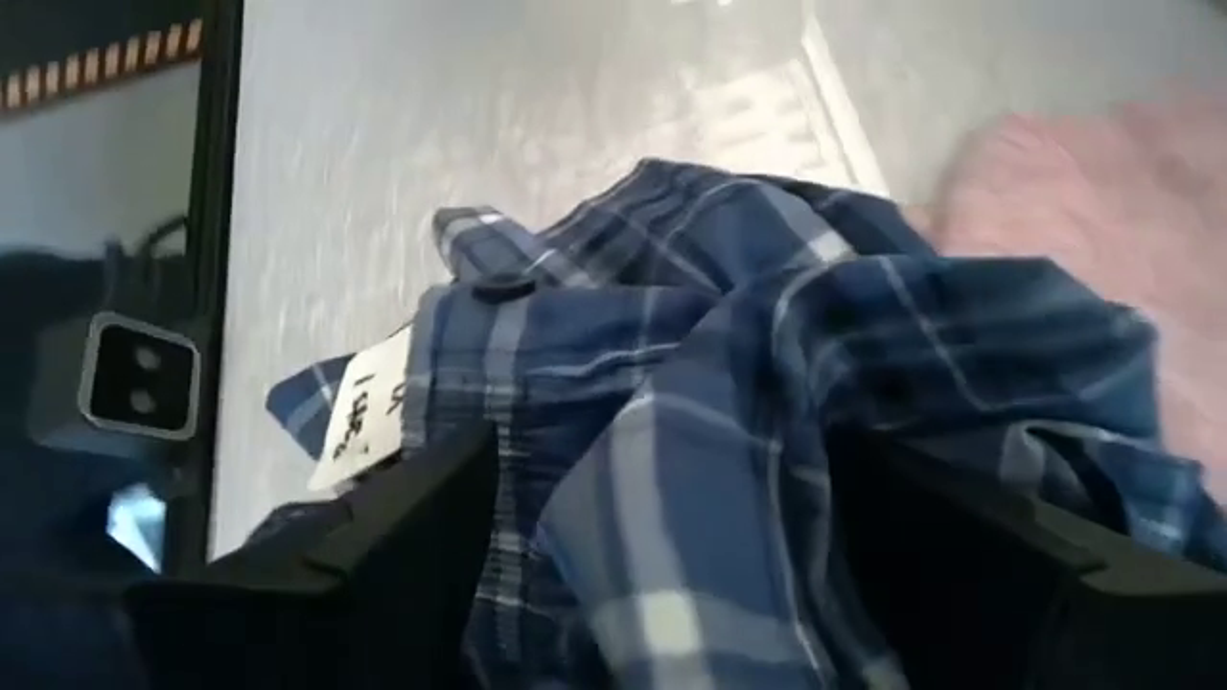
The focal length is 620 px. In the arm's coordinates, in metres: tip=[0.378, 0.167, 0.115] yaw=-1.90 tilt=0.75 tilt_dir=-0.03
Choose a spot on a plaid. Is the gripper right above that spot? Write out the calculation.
Plaid: pixel (742, 319)
Going straight down, the gripper lands at: (674, 452)
Error right in the picture ≈ 0.015 m
Error up in the picture ≈ 0.017 m
Picture right, in the arm's axes = (cos(yaw), sin(yaw)) = (cos(-1.90), sin(-1.90)) = (-0.323, -0.946)
Picture up, in the arm's axes = (-sin(yaw), cos(yaw)) = (0.946, -0.323)
Move = error right · picture right + error up · picture up = 0.015 · (-0.323, -0.946) + 0.017 · (0.946, -0.323) = (0.011, -0.020) m
Goal = tip + move = (0.378, 0.167) + (0.011, -0.020) = (0.389, 0.147) m
Length of the move = √(0.011² + (-0.020)²) = 0.023 m
Lined up (within 0.02 m)? 0.023 ≥ 0.02, so no
